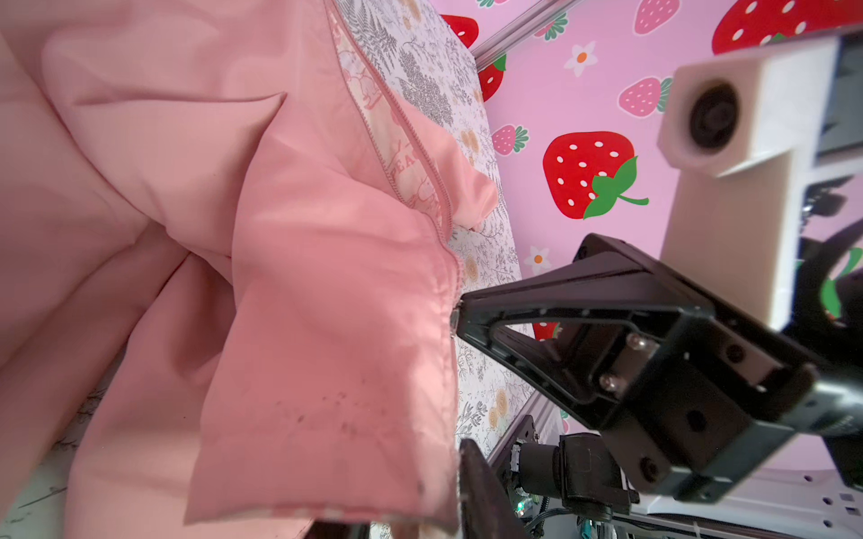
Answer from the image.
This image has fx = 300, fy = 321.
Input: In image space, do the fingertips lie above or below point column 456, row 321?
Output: below
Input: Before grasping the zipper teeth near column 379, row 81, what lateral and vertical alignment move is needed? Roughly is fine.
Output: 34mm to the left; 120mm up
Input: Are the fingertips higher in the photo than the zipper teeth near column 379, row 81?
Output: no
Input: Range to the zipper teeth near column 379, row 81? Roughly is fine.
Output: 287mm
